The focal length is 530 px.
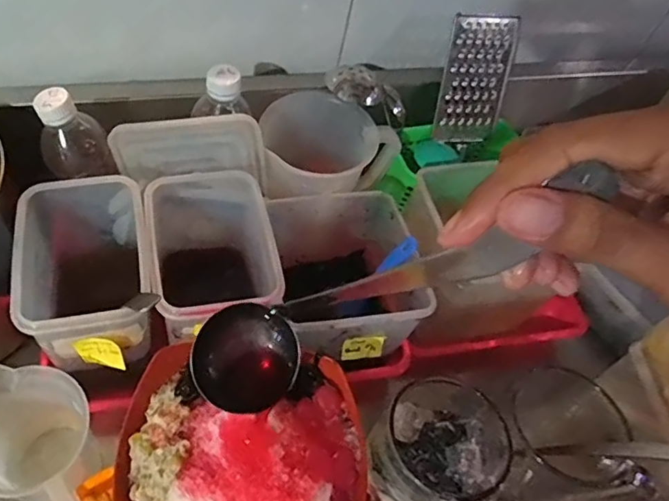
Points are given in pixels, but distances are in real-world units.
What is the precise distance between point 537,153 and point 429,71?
510 mm

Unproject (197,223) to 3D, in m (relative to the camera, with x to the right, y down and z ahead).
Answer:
(-0.142, -0.028, 0.524)

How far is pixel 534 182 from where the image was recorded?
0.578ft

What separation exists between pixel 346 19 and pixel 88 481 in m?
0.522

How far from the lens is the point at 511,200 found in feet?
0.567

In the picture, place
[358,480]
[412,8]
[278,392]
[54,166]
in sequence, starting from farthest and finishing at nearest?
[412,8]
[54,166]
[358,480]
[278,392]

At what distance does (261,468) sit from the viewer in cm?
31.6

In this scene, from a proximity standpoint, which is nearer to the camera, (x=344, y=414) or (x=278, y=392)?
(x=278, y=392)

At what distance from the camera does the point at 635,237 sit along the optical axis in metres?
0.173

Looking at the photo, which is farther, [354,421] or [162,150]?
[162,150]

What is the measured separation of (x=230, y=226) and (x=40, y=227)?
7.14 inches

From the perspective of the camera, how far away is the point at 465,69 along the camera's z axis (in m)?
0.611

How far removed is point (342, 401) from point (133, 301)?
0.559 ft

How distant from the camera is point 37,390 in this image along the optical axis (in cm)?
40.1

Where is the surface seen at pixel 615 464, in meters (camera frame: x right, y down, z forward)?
(0.201, 0.157, 0.444)

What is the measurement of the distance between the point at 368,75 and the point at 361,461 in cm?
37.6

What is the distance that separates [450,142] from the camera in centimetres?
65.4

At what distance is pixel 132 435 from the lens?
0.368 m

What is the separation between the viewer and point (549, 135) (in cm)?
17.5

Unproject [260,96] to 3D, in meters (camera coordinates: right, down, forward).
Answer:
(-0.085, -0.173, 0.580)

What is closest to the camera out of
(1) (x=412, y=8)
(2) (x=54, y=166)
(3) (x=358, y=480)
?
(3) (x=358, y=480)

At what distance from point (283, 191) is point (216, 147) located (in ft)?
0.282
